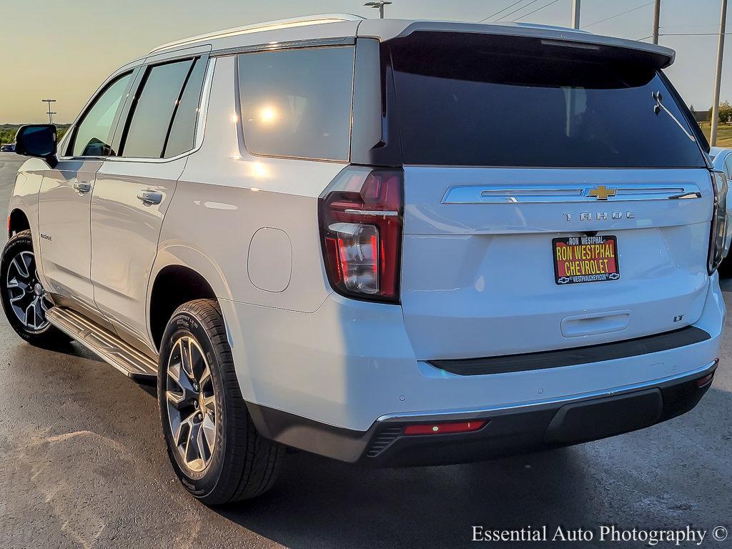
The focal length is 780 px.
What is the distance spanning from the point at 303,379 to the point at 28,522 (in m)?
1.43

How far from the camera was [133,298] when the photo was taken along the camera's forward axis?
390cm

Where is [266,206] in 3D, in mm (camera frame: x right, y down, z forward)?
(-360, -246, 2846)

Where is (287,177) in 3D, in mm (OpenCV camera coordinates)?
(-282, -349, 2818)

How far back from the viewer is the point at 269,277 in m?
2.79

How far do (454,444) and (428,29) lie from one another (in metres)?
1.41

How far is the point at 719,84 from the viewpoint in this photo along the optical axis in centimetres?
3244

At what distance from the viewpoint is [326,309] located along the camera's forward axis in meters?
2.59

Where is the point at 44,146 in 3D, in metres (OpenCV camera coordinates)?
(-2.05, -0.82, 5.00)

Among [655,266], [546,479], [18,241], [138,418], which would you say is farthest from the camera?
[18,241]

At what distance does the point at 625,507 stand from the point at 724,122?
7378cm

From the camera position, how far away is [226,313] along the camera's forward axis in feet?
9.89

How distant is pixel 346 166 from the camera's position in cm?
263

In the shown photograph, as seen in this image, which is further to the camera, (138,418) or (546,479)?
(138,418)

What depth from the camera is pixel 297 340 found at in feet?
8.84

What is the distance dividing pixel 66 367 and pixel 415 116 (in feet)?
12.0

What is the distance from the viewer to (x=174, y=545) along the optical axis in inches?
120

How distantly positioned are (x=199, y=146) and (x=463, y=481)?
1932 mm

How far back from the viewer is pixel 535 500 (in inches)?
136

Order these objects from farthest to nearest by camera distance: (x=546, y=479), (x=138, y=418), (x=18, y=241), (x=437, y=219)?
(x=18, y=241)
(x=138, y=418)
(x=546, y=479)
(x=437, y=219)

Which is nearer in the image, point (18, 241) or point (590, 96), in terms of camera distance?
point (590, 96)

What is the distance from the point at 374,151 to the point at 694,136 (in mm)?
1557
